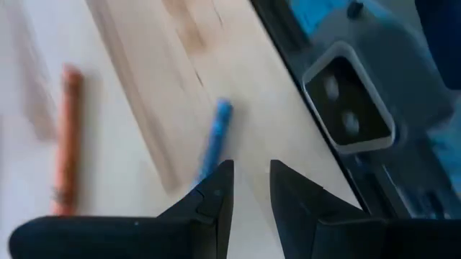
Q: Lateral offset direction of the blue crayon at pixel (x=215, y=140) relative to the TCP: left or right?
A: left
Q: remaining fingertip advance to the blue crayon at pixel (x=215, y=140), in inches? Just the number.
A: 0.8
